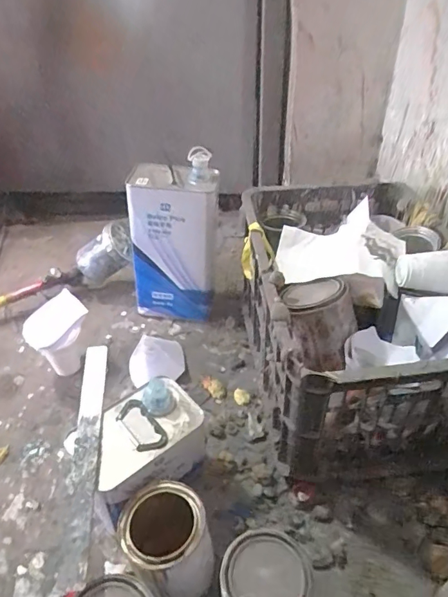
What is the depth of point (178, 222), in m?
0.895
